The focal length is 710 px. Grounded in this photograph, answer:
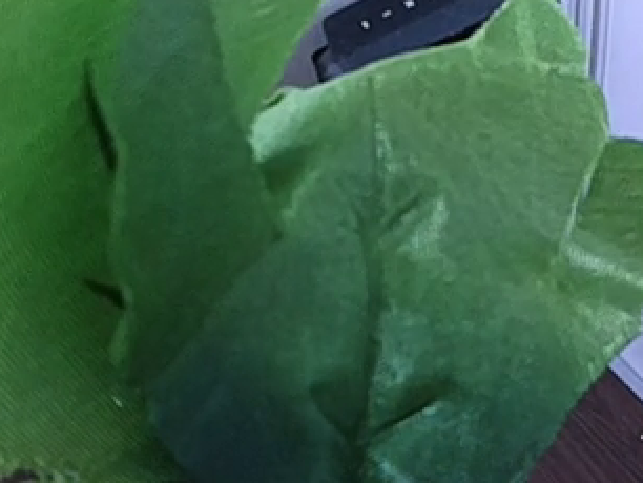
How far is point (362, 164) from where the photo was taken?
0.217 feet

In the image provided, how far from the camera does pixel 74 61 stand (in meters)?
0.055

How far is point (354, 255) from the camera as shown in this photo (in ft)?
0.217

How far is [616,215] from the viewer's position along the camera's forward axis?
69mm

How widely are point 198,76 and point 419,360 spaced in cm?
3.3

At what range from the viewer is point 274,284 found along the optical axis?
0.064m

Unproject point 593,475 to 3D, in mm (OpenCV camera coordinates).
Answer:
(239, 201, 570)

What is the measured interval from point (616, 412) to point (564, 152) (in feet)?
2.158

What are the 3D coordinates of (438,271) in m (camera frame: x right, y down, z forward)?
(0.011, 0.003, 0.067)

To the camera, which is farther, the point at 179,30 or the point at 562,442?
the point at 562,442

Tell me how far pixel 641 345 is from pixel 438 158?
728mm

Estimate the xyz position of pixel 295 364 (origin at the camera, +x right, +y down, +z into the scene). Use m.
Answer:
(-0.002, 0.011, 0.066)

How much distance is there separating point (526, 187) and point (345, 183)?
0.68 inches

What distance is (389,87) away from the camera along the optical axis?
0.068m

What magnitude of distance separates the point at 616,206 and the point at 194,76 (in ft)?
0.143

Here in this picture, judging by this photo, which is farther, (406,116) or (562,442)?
(562,442)

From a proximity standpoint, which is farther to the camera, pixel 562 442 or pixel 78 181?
pixel 562 442

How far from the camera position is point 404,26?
0.464ft

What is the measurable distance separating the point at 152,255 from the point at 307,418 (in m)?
0.022

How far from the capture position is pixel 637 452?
589 millimetres

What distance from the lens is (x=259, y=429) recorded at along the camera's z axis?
6.6cm
